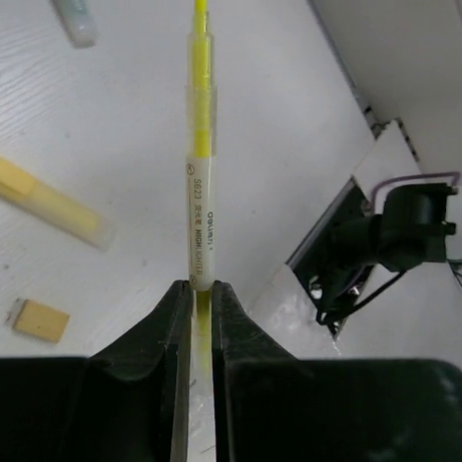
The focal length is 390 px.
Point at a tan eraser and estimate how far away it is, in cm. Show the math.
Pixel: (40, 320)
Edge pixels: (18, 313), (64, 330)
Size in pixels = √((64 − 18)² + (330 − 313)²) = 49 px
Actual size ≈ 3.4 cm
Depth = focal length × actual size ÷ size in pixels = 390 × 3.4 ÷ 49 = 27.1 cm
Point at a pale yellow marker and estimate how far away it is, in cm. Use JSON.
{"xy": [38, 198], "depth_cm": 29.3}
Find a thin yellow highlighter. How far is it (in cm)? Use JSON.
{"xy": [200, 180], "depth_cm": 12.6}
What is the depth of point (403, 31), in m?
0.595
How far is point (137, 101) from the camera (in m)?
0.367
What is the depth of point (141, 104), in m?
0.369
